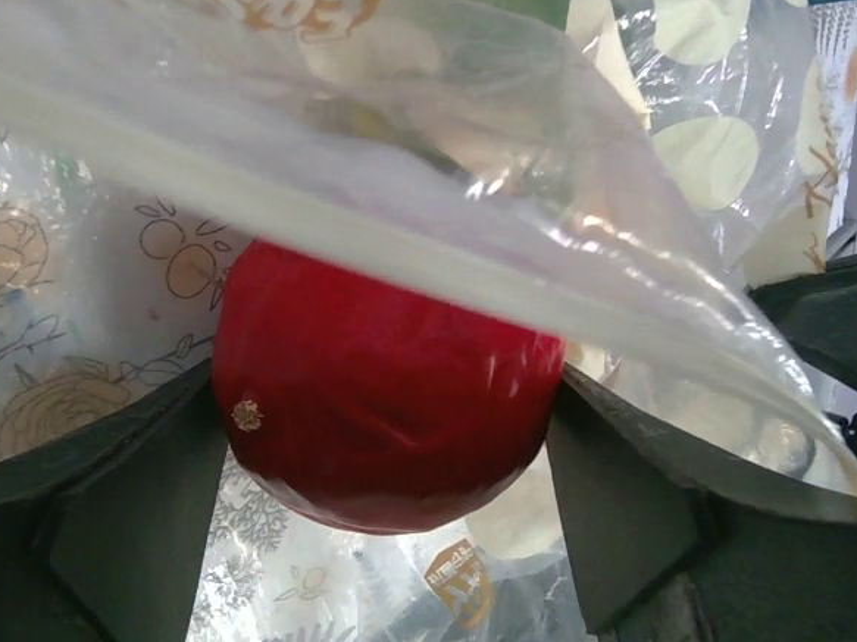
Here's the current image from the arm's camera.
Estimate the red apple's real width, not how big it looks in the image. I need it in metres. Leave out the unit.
0.063
